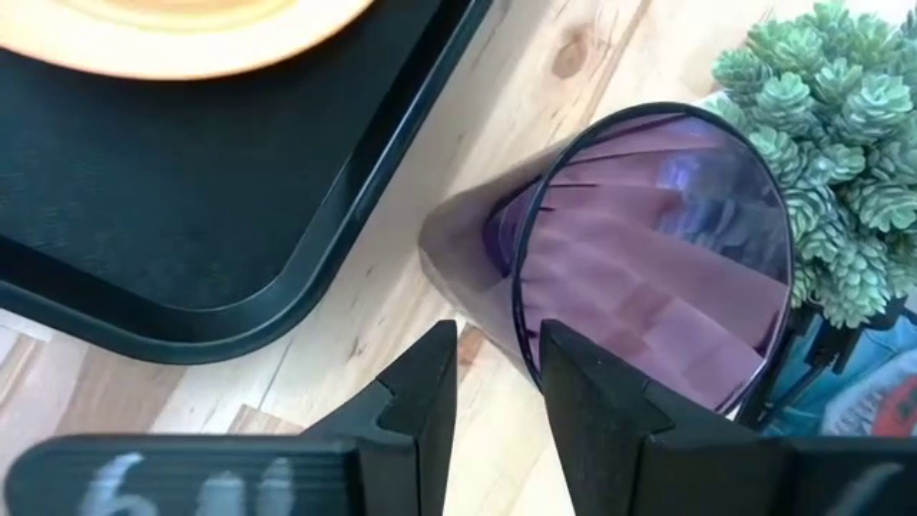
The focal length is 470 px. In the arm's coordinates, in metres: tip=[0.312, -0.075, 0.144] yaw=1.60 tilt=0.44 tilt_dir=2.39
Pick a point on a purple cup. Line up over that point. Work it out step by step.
Purple cup: at (682, 293)
Spot straight below the gripper: (499, 340)
Error right in the image ≈ 0.076 m
Error up in the image ≈ 0.006 m
Image right, in the arm's axes = (cos(yaw), sin(yaw)) = (cos(1.60), sin(1.60)) = (-0.029, 1.000)
Image up, in the arm's axes = (-sin(yaw), cos(yaw)) = (-1.000, -0.029)
Move = error right × image right + error up × image up = 0.076 × (-0.029, 1.000) + 0.006 × (-1.000, -0.029) = (-0.008, 0.076) m
New position = tip + move = (0.312, -0.075) + (-0.008, 0.076) = (0.304, 0.001) m
Distance to move = √((-0.008)² + 0.076²) = 0.076 m
Lined up already (within 0.02 m)? 0.076 ≥ 0.02, so no
